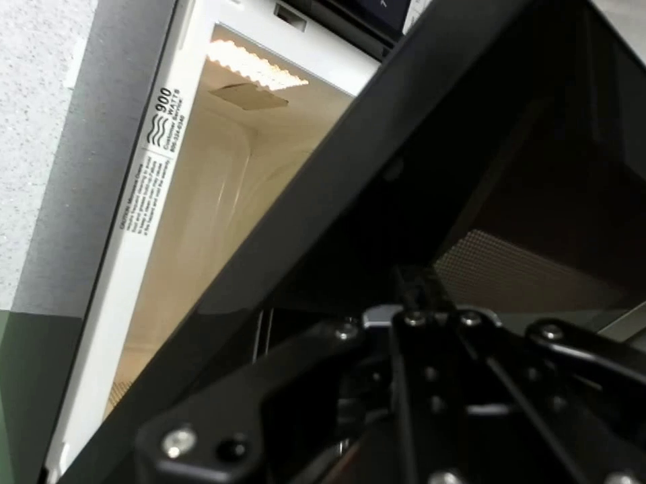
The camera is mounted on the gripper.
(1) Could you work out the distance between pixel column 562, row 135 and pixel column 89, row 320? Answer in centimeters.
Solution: 28.3
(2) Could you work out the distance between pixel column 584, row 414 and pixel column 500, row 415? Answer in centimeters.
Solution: 1.5
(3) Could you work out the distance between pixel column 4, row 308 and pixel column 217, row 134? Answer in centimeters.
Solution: 43.8
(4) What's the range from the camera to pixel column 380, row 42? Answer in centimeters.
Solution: 37.8
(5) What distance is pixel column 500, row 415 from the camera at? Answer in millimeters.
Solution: 95
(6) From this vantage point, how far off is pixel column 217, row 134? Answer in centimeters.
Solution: 60.7
